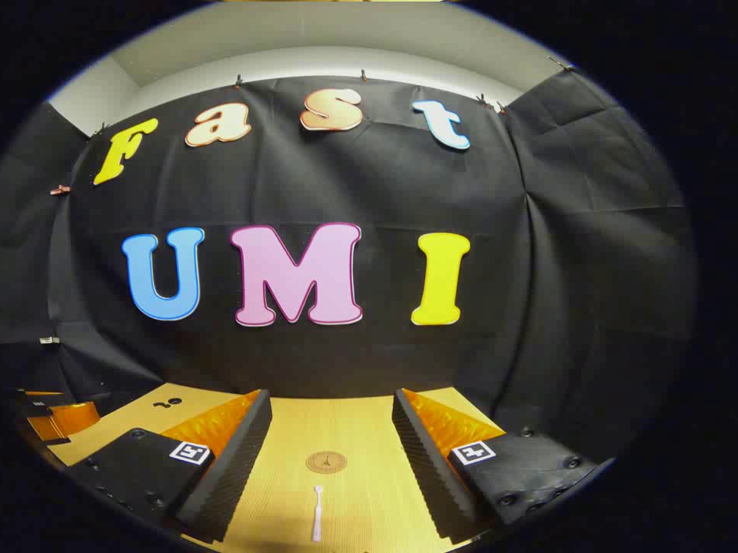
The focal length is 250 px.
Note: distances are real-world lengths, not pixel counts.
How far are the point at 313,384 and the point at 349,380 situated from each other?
11.5 centimetres

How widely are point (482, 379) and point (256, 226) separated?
0.94m

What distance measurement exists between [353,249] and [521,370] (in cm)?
75.3

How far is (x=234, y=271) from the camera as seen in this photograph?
0.59m

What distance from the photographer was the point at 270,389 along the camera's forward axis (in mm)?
674

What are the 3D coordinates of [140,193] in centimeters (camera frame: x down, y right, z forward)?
(-31.4, -69.5, 47.9)

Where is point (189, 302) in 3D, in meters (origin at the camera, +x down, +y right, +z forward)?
(0.084, -0.503, 0.560)

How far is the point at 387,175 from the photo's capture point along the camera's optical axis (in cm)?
68.1

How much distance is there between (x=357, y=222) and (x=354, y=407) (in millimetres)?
622

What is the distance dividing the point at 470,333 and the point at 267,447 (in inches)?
27.37

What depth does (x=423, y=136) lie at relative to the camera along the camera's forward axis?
712 mm

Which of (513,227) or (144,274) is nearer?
(144,274)

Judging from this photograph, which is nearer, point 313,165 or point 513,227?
point 313,165

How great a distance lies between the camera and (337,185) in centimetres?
66.1

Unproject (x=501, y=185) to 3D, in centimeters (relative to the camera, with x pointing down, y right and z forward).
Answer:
(-37.4, 50.4, 76.0)

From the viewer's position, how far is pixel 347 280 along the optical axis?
2.164 feet

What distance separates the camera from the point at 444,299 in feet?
2.33

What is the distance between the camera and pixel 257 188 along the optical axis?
2.002 feet

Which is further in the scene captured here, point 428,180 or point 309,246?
point 428,180

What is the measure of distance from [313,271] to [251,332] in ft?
0.88

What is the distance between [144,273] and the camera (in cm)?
50.8
